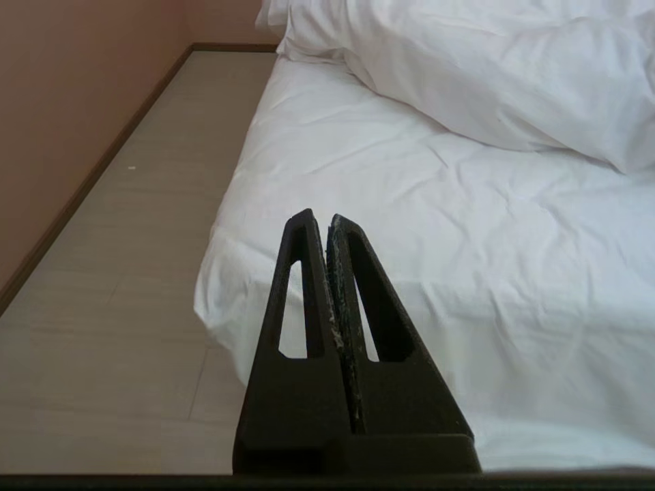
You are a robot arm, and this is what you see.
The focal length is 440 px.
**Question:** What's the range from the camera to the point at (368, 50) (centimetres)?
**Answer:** Around 67.9cm.

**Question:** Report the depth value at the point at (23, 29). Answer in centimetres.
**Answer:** Estimated at 108.3cm.

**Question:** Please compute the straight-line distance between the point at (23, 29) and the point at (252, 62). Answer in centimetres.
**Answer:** About 125.7cm apart.

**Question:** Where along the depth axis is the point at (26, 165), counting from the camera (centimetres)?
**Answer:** 112.9cm from the camera.

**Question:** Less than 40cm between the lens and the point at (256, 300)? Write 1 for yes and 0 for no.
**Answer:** 0

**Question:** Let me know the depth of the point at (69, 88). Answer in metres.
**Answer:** Somewhere near 1.295m.

